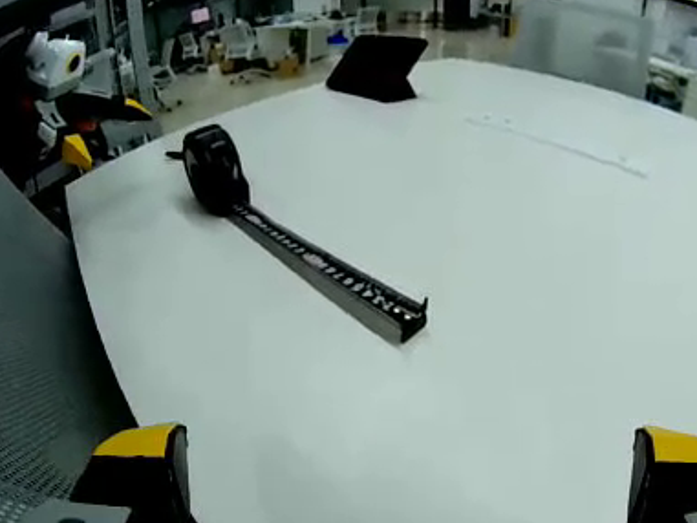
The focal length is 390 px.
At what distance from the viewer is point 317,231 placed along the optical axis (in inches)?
13.71

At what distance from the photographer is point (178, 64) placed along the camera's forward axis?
14.583 feet

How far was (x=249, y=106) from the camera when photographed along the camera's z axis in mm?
726

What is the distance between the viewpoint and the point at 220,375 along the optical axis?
23.2 centimetres

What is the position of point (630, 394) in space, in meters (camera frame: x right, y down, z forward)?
(0.167, 0.085, 0.181)

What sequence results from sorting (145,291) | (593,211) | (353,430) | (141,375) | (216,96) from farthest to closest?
(216,96), (593,211), (145,291), (141,375), (353,430)

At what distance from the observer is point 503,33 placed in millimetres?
4534

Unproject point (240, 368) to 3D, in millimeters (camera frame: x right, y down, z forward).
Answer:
(-70, 68, 236)

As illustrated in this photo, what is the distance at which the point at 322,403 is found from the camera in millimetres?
211

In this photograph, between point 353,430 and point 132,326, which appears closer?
point 353,430

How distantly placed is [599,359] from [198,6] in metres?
6.595

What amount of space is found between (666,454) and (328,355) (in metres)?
0.196

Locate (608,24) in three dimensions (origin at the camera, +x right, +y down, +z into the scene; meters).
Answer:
(0.783, -0.745, 0.838)

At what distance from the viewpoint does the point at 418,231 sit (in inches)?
13.22

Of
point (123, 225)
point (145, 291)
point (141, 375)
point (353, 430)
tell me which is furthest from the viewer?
point (123, 225)

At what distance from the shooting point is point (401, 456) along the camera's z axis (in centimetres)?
18.1

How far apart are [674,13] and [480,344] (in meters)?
6.366

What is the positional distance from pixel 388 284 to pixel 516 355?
107 millimetres

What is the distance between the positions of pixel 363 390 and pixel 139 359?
16.1 centimetres

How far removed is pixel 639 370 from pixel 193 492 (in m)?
0.276

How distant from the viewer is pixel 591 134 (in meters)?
0.520

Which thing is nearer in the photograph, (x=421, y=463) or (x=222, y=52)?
(x=421, y=463)

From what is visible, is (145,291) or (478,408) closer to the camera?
(478,408)
